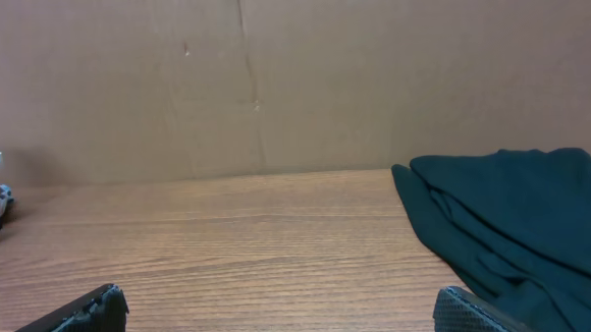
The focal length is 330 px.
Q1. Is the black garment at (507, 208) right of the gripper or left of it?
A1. Right.

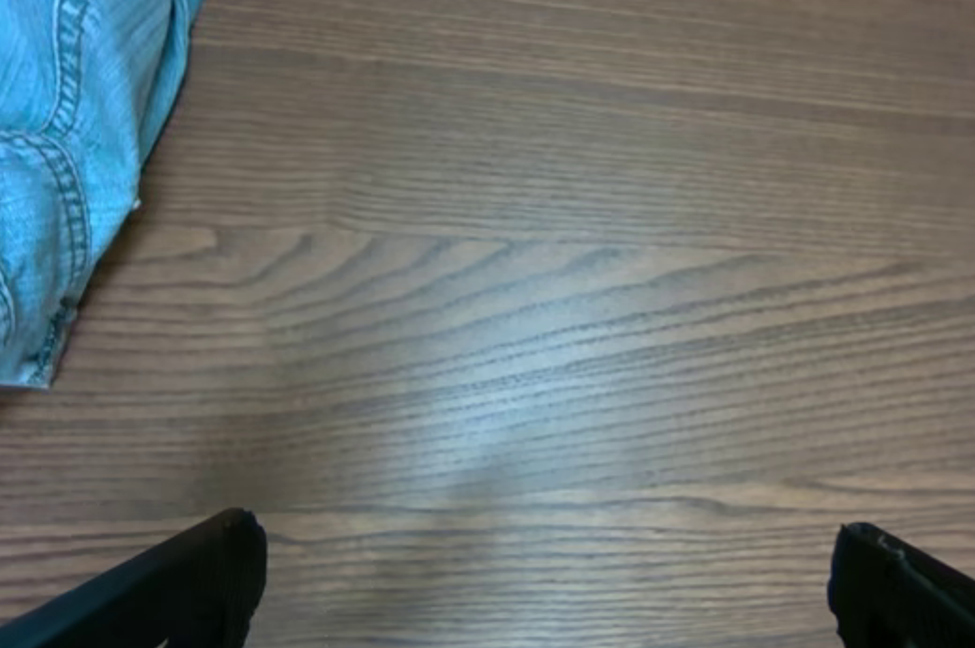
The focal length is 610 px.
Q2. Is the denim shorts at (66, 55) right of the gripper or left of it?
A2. Left.

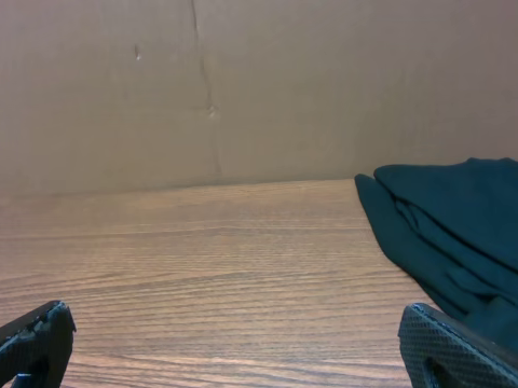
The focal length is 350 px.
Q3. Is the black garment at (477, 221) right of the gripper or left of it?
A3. Right.

